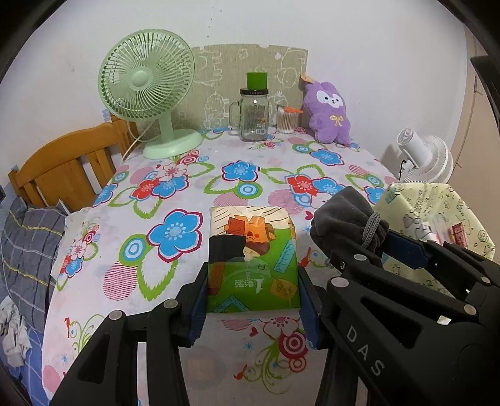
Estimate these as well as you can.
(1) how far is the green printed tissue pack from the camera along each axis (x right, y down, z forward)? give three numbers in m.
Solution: (0.000, 0.015, 0.116)
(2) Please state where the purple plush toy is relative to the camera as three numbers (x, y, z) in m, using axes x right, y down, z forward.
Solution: (0.219, -0.261, 0.459)
